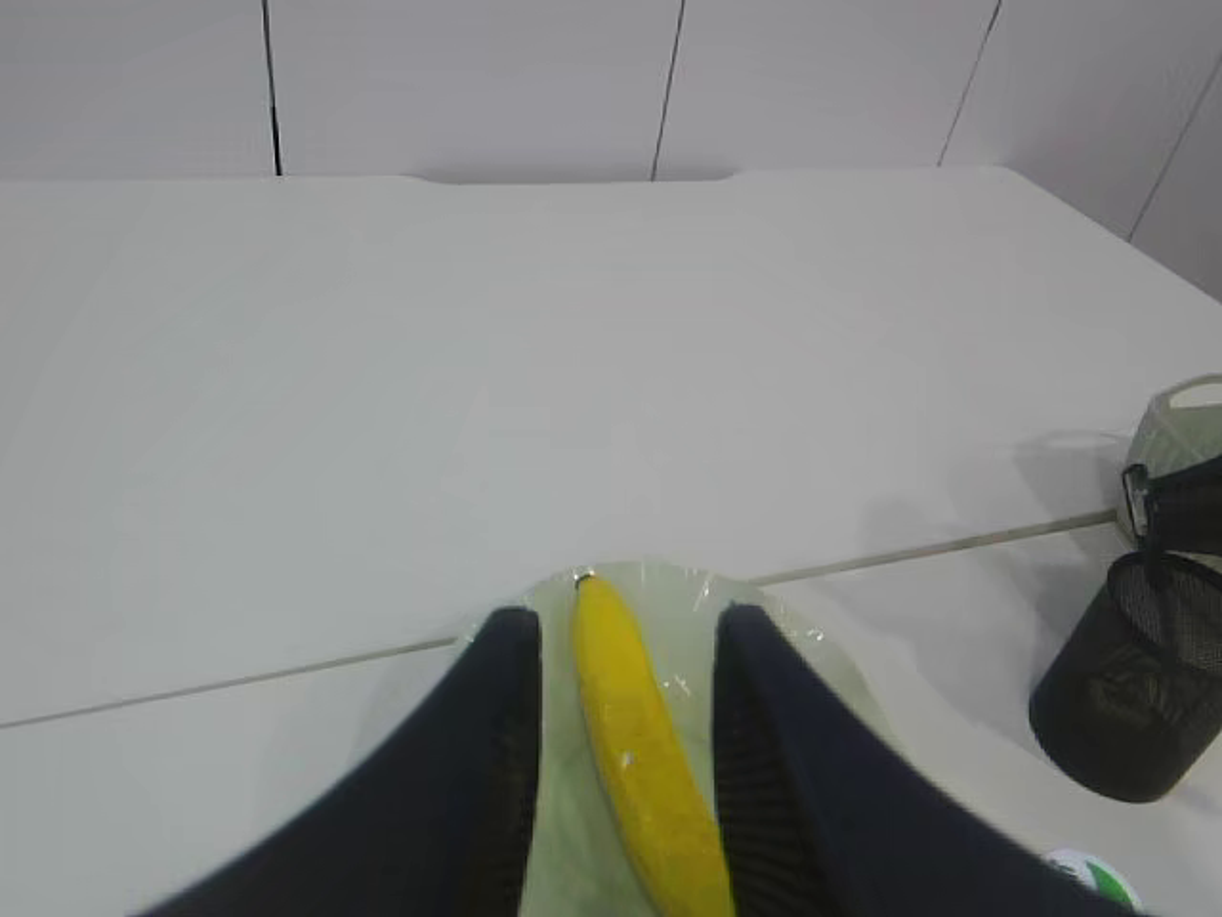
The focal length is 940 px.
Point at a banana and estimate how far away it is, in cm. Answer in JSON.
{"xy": [669, 830], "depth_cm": 40.4}
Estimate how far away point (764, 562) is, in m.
0.60
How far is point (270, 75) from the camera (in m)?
0.87
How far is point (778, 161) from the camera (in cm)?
112.2
